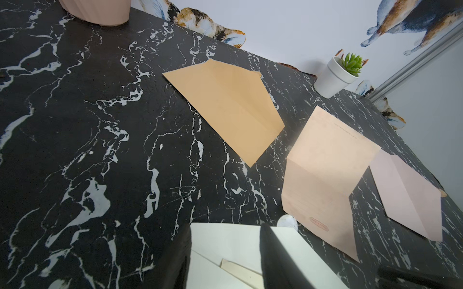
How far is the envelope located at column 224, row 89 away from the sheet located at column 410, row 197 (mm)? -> 500 mm.
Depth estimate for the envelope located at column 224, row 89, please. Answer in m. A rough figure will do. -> 0.33 m.
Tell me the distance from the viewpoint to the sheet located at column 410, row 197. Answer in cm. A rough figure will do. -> 38 cm.
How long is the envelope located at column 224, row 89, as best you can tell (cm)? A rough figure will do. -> 22 cm.
